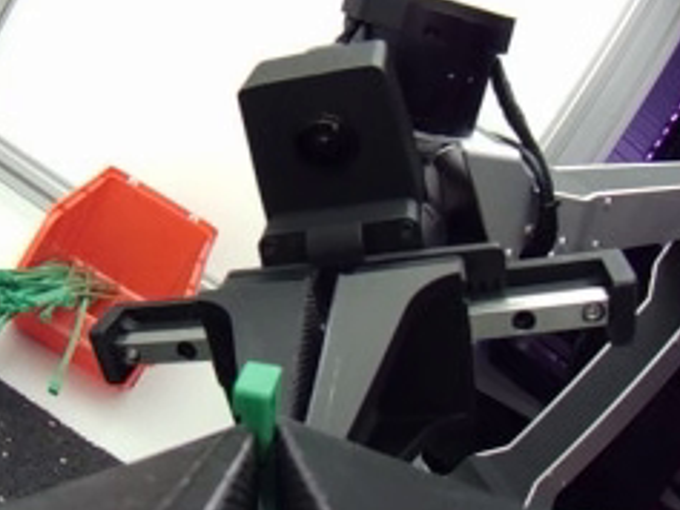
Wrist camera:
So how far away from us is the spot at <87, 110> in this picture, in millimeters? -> 781 millimeters.
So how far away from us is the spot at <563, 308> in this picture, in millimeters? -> 196 millimeters.
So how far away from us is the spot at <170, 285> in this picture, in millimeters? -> 715 millimeters.
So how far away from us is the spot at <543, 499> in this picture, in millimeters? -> 425 millimeters.
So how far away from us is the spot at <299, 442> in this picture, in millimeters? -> 90 millimeters.
